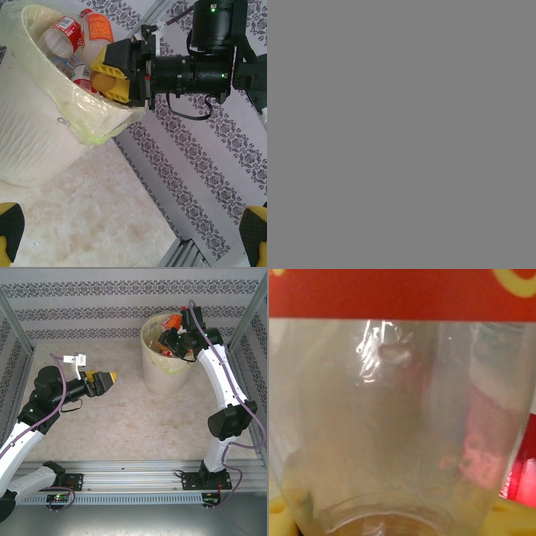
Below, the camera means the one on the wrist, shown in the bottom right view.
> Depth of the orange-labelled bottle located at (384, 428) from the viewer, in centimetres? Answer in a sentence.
The estimated depth of the orange-labelled bottle located at (384, 428) from the camera is 6.2 centimetres.
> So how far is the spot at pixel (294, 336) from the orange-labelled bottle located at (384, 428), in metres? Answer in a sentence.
Taking depth into account, the spot at pixel (294, 336) and the orange-labelled bottle located at (384, 428) are 0.023 metres apart.
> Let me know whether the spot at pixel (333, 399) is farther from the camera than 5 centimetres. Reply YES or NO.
YES
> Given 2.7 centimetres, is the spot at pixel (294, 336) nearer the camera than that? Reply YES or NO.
NO
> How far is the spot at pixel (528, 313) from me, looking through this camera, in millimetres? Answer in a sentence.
In this image, the depth of the spot at pixel (528, 313) is roughly 61 millimetres.
